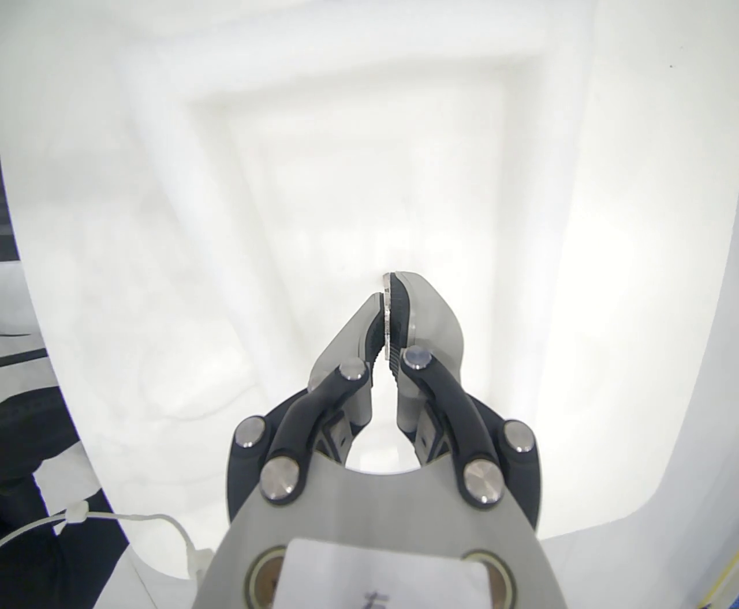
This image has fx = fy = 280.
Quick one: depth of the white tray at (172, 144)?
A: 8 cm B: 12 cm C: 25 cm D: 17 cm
D
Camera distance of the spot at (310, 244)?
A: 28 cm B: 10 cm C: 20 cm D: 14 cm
C
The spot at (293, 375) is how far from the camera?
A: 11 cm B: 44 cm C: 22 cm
C
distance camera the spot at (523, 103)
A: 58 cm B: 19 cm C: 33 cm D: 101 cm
B
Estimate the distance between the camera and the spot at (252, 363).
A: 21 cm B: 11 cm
A
